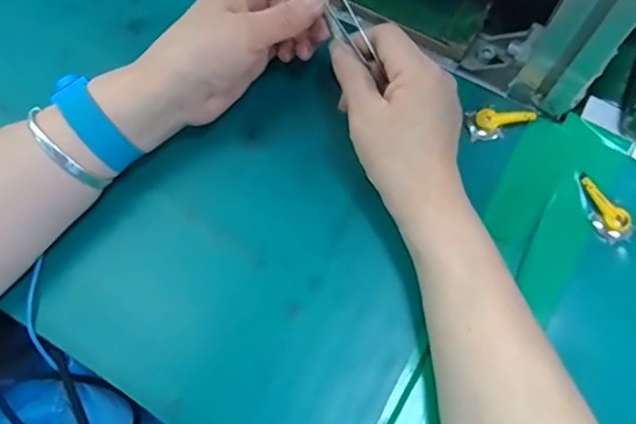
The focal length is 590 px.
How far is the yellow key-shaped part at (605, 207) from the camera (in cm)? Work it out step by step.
Opposite edges: (579, 178), (632, 226)
Actual size ≈ 4.8 cm
Size in the image = √((632 - 579)² + (226 - 178)²) = 72 px
Depth = focal length × actual size / size in the image = 590 × 4.8 / 72 = 39.3 cm
